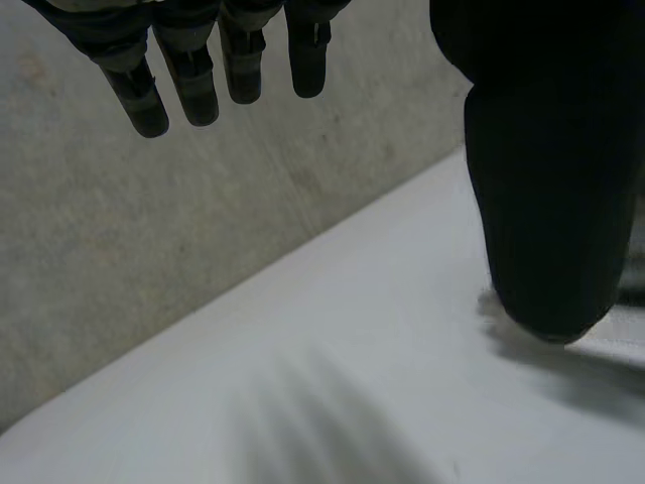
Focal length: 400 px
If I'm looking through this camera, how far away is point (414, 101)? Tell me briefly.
The photo places point (414, 101) at a depth of 775 mm.

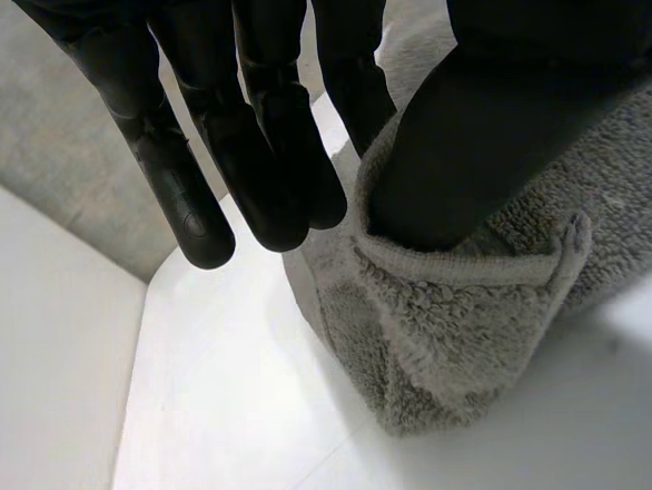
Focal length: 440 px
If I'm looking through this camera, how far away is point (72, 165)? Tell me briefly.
The photo places point (72, 165) at a depth of 612 mm.

